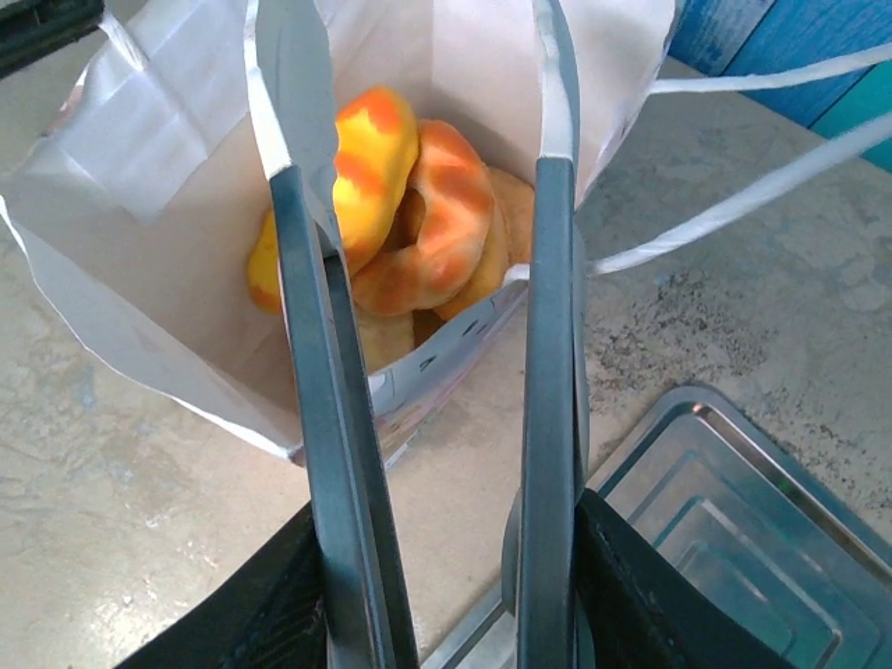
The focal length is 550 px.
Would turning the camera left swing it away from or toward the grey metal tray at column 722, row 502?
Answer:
Away from.
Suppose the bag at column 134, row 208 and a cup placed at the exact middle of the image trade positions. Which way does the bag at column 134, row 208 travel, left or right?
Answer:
Right.
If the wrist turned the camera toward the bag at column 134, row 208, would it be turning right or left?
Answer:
Left.
